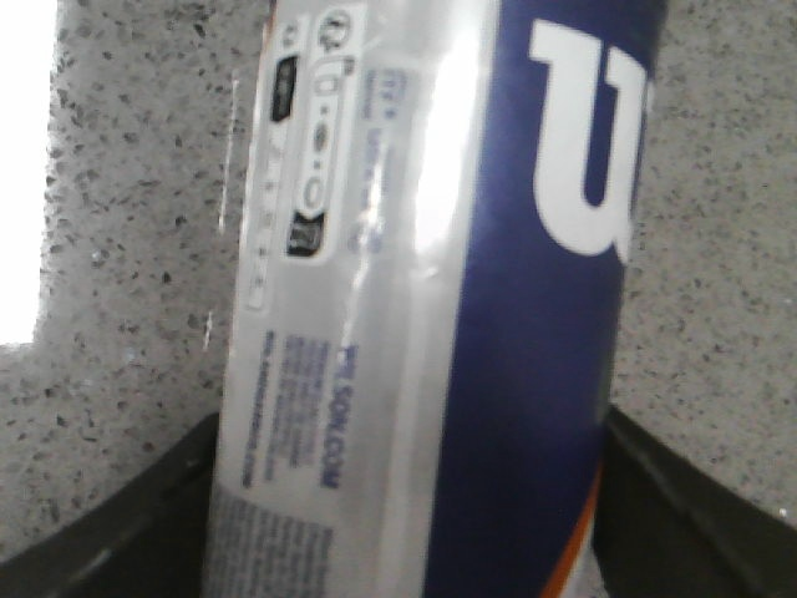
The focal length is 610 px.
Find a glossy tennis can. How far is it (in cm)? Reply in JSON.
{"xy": [443, 155], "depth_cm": 6.9}
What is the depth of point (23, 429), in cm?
13.2
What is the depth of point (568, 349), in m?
0.077
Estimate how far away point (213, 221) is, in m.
0.144
